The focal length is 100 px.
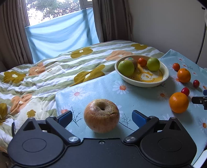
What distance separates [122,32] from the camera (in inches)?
54.44

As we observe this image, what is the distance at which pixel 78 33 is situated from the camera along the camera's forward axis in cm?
131.8

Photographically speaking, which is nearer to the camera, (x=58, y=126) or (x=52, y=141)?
(x=52, y=141)

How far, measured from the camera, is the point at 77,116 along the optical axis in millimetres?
239

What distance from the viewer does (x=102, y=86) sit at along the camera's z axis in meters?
0.311

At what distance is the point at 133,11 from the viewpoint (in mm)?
1045

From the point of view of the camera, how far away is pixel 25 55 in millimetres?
1057

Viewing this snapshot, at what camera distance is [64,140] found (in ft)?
0.201

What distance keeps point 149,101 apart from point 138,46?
1025 millimetres

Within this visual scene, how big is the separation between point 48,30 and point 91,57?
93.8 centimetres

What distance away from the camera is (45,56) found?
1.303 meters

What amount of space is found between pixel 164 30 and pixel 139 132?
49.12 inches

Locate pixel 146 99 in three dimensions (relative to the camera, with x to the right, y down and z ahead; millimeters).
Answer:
(125, 28, 247)

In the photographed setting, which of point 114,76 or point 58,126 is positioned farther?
point 114,76

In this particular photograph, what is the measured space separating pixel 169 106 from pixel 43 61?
4.212ft

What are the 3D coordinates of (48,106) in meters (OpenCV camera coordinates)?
(-0.331, 0.104, 0.522)
